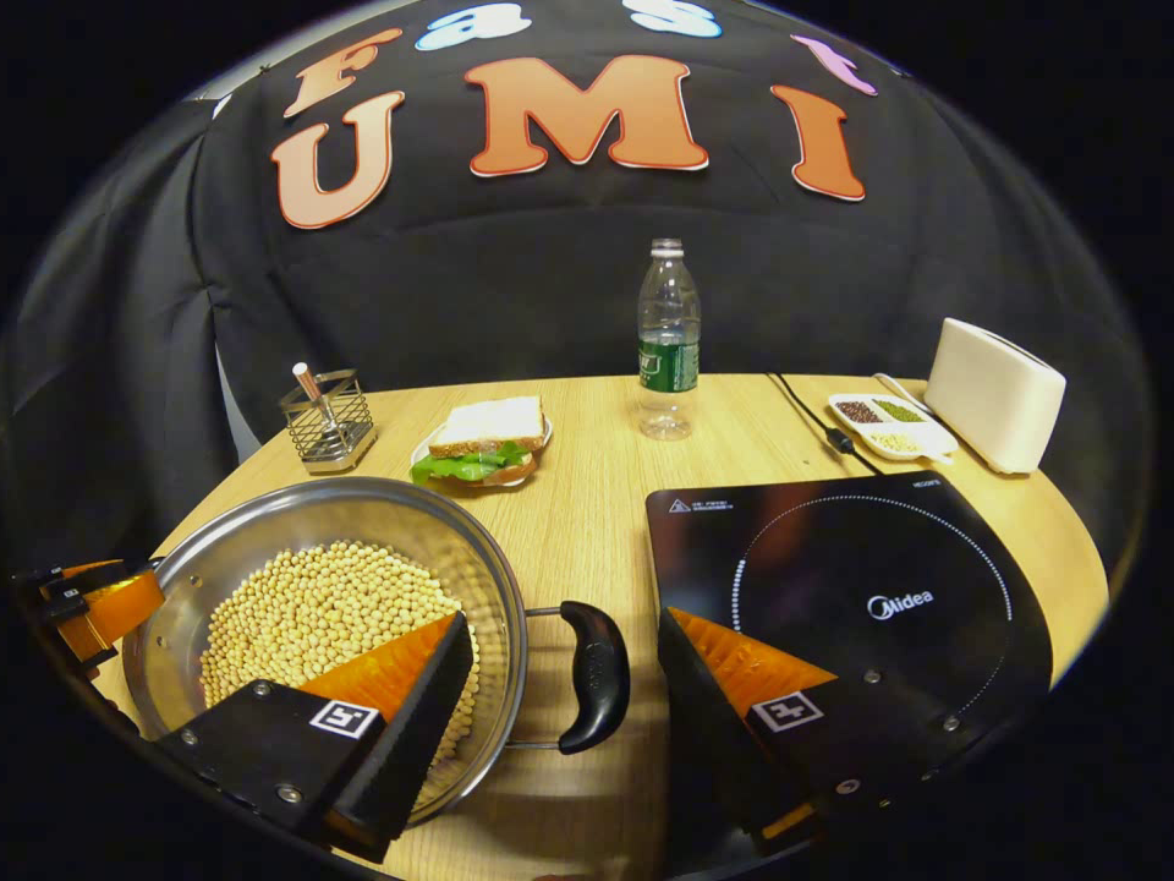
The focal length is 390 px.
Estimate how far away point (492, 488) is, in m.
0.357
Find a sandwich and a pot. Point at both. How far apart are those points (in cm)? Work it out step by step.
Sandwich: at (487, 442), depth: about 35.7 cm
Pot: at (340, 509), depth: about 24.0 cm
Difference in the image plane: about 10.2 cm
Depth difference = 35.7 - 24.0 = 11.7 cm
Straight-line distance = sqrt(difference in the image plane^2 + depth difference^2) = sqrt(10.2^2 + 11.7^2) = 15.5 cm
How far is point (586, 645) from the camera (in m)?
0.131
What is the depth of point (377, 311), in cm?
59.6
